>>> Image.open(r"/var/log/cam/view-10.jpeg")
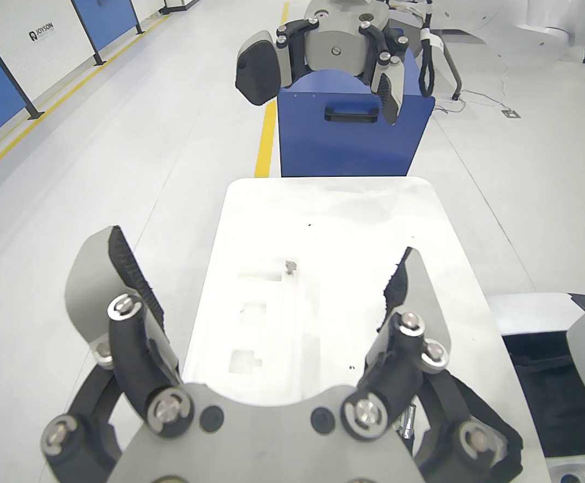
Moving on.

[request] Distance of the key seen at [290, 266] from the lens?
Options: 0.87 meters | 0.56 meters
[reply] 0.56 meters
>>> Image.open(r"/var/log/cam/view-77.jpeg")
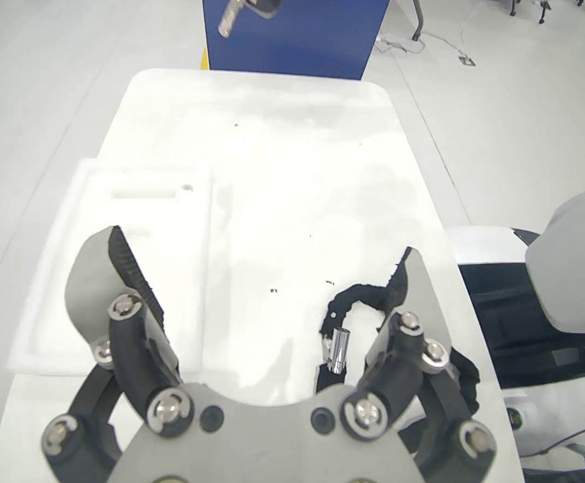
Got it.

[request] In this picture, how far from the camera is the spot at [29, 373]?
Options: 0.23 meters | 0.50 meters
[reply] 0.23 meters
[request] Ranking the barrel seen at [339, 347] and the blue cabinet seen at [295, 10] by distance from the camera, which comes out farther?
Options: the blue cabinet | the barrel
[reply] the blue cabinet
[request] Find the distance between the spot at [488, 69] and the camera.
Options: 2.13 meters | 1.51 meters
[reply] 2.13 meters
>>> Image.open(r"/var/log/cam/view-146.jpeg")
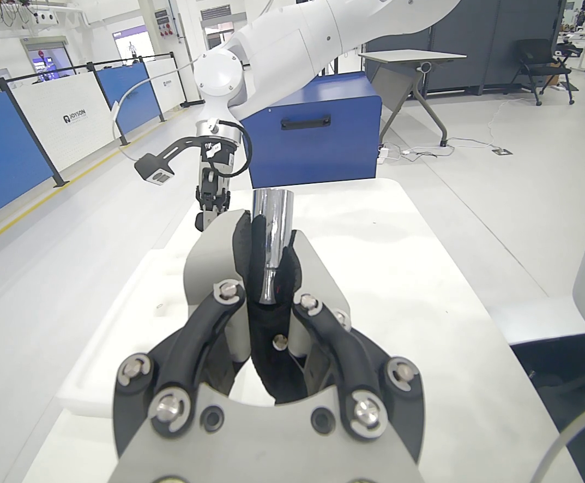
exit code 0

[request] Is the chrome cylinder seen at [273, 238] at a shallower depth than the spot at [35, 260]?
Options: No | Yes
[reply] Yes
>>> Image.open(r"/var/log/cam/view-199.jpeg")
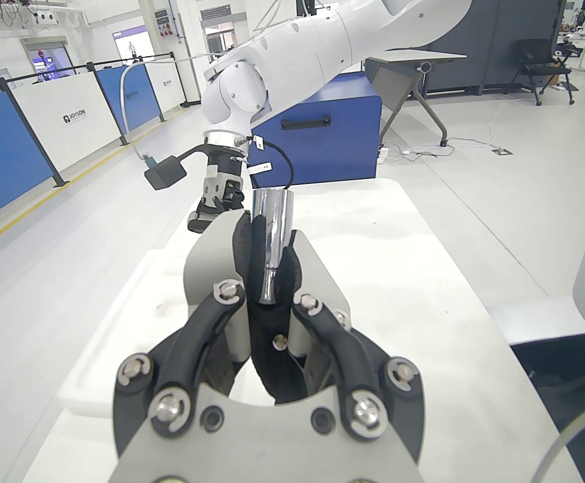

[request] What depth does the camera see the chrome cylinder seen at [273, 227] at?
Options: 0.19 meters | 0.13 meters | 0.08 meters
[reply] 0.13 meters
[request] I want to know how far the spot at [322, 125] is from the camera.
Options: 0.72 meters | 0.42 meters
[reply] 0.72 meters
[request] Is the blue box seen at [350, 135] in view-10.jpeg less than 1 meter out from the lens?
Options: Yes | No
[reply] Yes
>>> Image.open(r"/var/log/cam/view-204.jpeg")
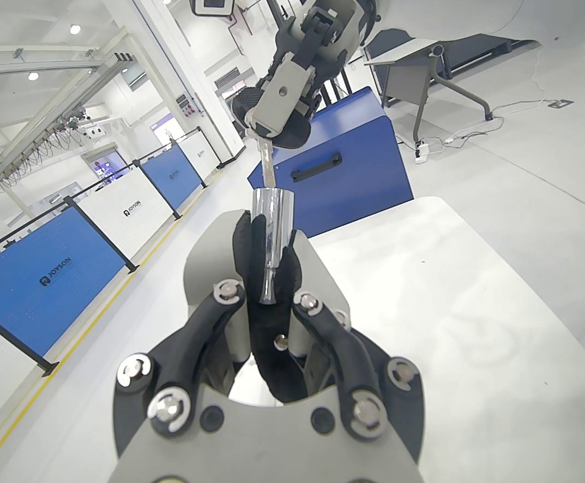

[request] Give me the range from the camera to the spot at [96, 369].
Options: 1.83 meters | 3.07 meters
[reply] 1.83 meters
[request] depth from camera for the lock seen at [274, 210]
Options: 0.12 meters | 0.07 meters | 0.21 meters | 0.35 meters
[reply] 0.12 meters
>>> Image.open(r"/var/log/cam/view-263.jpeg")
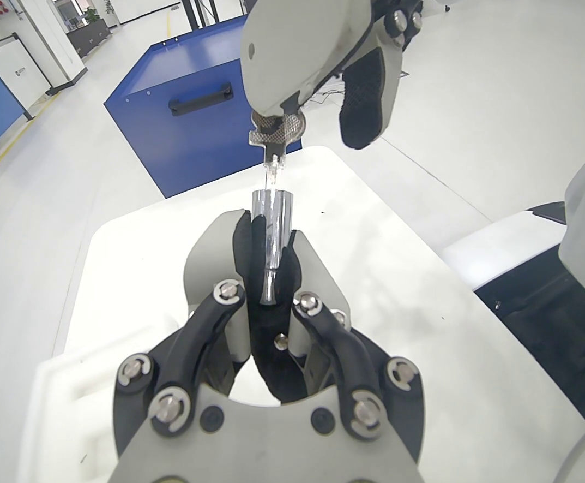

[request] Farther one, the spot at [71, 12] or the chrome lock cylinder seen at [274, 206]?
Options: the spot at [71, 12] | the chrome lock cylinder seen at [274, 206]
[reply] the spot at [71, 12]
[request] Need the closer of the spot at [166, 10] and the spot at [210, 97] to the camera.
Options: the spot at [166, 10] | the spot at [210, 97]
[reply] the spot at [210, 97]
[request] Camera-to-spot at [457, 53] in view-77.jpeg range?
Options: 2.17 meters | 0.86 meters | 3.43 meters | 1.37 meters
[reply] 2.17 meters
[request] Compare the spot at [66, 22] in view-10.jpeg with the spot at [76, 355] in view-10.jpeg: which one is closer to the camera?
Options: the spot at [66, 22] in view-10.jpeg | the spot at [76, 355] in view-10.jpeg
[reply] the spot at [76, 355] in view-10.jpeg
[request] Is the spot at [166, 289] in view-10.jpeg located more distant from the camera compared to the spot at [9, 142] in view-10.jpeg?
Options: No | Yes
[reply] No
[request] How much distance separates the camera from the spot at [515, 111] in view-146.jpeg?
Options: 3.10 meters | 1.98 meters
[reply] 3.10 meters
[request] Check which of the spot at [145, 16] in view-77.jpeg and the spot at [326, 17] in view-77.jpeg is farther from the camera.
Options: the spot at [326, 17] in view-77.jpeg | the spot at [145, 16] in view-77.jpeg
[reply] the spot at [145, 16] in view-77.jpeg
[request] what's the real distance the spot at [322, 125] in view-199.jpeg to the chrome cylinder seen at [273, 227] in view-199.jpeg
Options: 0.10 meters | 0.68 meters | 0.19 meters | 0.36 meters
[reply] 0.68 meters
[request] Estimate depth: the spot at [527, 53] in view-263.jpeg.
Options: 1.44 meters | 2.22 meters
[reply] 2.22 meters
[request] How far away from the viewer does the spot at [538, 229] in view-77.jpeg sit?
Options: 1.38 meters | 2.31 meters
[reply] 1.38 meters
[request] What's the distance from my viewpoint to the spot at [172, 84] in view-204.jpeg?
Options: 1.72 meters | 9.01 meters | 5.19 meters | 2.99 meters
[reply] 5.19 meters
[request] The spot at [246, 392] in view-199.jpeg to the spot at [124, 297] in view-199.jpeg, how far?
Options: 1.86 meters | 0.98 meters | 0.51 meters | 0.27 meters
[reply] 0.27 meters
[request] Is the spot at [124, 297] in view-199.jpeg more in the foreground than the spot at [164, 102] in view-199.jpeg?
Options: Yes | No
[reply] Yes
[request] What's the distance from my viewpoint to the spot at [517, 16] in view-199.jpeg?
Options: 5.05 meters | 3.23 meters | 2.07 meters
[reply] 3.23 meters
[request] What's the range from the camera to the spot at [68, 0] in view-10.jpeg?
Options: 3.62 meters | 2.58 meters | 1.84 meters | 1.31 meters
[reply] 2.58 meters
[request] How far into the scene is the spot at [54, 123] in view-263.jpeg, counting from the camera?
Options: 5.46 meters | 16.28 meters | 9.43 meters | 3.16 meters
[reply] 3.16 meters
